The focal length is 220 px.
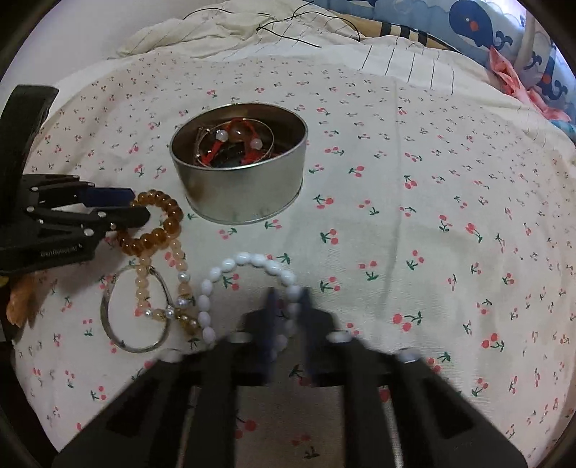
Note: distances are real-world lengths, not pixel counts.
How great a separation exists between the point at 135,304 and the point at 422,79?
62.1cm

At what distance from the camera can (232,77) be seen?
11.46 inches

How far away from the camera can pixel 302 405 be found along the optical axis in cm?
8.6

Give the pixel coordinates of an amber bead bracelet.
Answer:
(169,223)

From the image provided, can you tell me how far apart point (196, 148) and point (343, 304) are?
0.152 metres

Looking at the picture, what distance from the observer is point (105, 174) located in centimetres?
19.2

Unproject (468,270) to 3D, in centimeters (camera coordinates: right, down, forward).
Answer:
(12.5, 2.1, 11.7)

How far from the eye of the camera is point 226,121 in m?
0.166

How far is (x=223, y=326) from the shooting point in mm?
115

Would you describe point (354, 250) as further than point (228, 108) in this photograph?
No

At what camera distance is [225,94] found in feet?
0.837

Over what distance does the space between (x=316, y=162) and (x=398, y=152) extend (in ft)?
0.265

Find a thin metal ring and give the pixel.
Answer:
(107,324)

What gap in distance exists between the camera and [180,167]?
4.66 inches

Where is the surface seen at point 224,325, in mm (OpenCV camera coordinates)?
(-37, 48, 115)

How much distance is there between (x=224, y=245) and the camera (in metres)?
0.141

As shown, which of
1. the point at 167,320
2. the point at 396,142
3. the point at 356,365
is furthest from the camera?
the point at 396,142

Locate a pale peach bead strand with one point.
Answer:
(142,288)

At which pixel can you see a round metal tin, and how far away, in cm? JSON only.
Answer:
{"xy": [237, 194], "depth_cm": 12.8}

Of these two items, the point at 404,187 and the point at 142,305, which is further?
the point at 404,187

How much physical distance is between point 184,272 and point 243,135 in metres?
0.118

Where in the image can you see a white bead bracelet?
(248, 257)

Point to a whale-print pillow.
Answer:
(475, 25)
